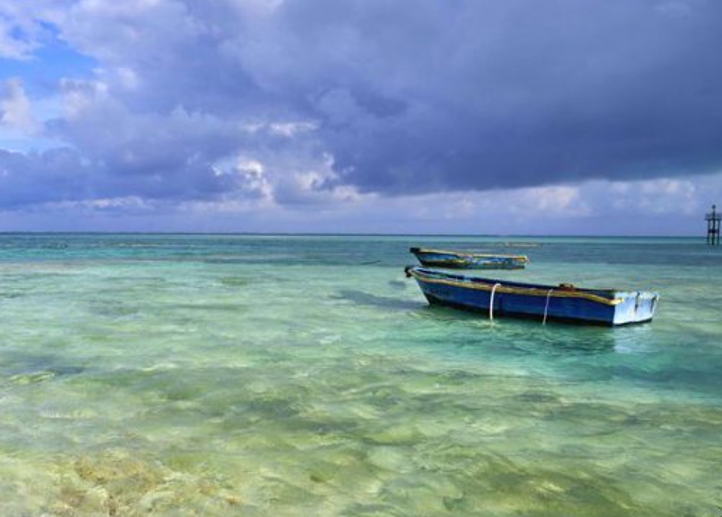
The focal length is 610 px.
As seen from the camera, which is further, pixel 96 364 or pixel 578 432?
pixel 96 364

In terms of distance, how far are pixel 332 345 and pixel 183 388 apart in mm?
4812

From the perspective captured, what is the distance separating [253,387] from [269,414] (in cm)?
161

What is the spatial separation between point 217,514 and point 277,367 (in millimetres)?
6189

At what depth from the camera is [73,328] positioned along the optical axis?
621 inches

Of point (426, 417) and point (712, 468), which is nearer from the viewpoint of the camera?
point (712, 468)

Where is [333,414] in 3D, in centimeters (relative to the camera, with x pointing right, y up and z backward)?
(-39, -218, -851)

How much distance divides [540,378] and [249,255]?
2363 inches

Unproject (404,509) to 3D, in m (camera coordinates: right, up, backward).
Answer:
(0.39, -2.28, -5.63)

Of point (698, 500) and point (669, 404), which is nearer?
point (698, 500)

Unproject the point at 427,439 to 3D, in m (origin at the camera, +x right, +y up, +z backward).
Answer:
(0.81, -2.23, -7.57)

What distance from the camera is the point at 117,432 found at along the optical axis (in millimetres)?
7515

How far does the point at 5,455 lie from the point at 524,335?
12.3 meters

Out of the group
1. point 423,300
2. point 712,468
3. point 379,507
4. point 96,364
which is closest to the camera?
point 379,507

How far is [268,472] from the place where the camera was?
6.37 m

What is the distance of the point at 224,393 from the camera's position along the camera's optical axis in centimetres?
955

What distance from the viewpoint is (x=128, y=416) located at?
8191mm

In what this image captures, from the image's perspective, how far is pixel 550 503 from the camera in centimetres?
579

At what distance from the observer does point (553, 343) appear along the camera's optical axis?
48.3 feet

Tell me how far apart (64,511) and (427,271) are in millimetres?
16305

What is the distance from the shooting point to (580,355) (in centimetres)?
1342

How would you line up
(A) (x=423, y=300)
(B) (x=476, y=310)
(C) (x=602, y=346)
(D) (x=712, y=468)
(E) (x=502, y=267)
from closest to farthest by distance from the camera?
(D) (x=712, y=468)
(C) (x=602, y=346)
(B) (x=476, y=310)
(A) (x=423, y=300)
(E) (x=502, y=267)

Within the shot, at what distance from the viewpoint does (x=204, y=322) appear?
17.3 metres
